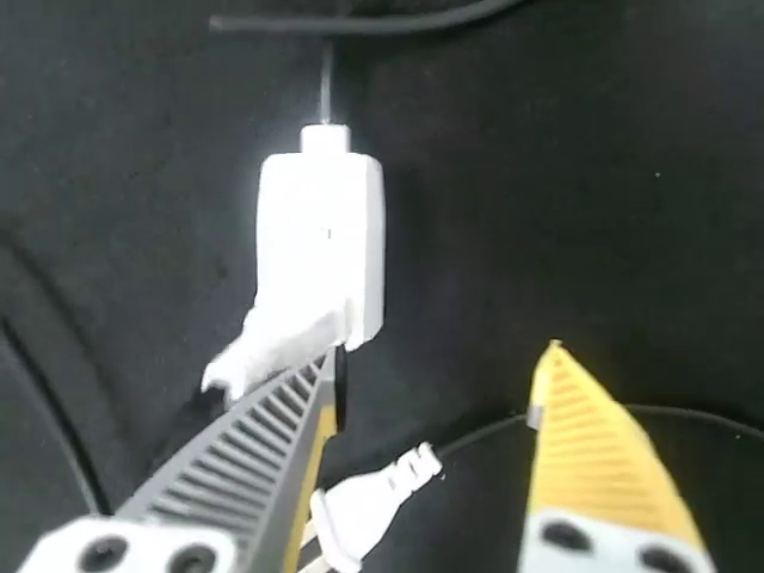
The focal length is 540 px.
**The white socket width in centimetres?**
~3 centimetres

**how far is it the white socket at (324,251) to the loose plug at (371,507)
Report lengths in centimetres.**
~8 centimetres

**depth from camera for the loose plug
Report lengths in centimetres.**
~16 centimetres

